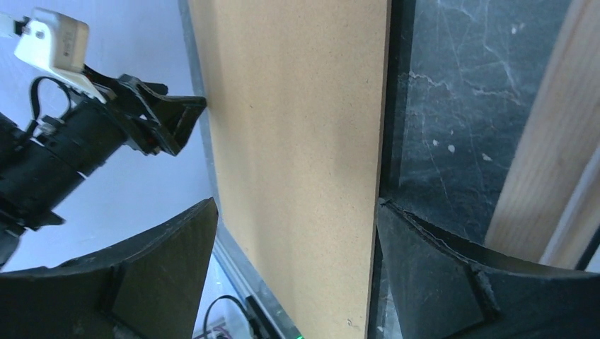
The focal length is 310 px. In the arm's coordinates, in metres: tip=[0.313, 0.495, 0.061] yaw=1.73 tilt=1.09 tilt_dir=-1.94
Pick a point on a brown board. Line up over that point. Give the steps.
Brown board: at (292, 53)
Going straight down, the gripper lands at: (361, 184)
Error right in the image ≈ -0.071 m
Error up in the image ≈ 0.065 m
Image right, in the arm's axes = (cos(yaw), sin(yaw)) = (cos(1.73), sin(1.73)) = (-0.159, 0.987)
Image up, in the arm's axes = (-sin(yaw), cos(yaw)) = (-0.987, -0.159)
Move = error right × image right + error up × image up = -0.071 × (-0.159, 0.987) + 0.065 × (-0.987, -0.159) = (-0.053, -0.080) m
Target = tip + move = (0.313, 0.495) + (-0.053, -0.080) = (0.260, 0.415) m
Distance to move = √((-0.053)² + (-0.080)²) = 0.096 m
Lined up already (within 0.02 m)? 0.096 ≥ 0.02, so no
